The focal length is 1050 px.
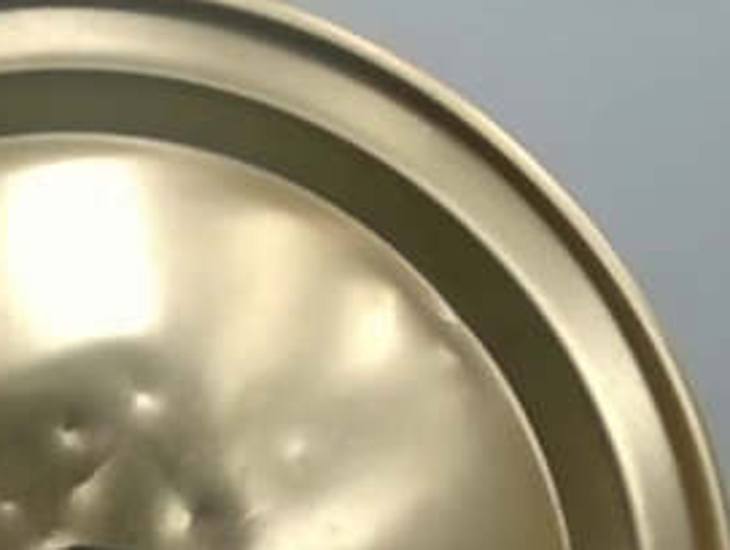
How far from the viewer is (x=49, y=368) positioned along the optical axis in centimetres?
13.9

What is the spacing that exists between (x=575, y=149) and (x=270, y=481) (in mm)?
236

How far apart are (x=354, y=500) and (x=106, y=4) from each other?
77 mm

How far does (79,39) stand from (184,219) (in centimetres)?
2.9

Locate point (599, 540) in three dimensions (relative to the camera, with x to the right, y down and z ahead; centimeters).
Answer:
(3.1, 3.6, 14.6)

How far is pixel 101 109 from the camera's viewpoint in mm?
148

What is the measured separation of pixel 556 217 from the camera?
5.91 inches

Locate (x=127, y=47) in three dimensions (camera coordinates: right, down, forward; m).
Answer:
(-0.033, -0.032, 0.146)

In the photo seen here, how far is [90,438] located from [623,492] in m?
0.07

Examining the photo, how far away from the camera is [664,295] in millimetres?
371

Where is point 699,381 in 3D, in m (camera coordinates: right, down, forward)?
(0.114, 0.038, 0.381)

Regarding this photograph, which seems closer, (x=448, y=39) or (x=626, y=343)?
(x=626, y=343)

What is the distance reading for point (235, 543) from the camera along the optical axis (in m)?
0.14

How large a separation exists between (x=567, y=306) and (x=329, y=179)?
3.7 cm

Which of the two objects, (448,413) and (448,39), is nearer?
(448,413)

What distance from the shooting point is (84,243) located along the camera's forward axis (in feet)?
0.48

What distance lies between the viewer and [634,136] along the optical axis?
36.2cm

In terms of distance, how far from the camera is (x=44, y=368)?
13.9cm

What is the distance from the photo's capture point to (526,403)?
0.495 feet

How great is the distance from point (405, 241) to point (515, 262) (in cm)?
1.6
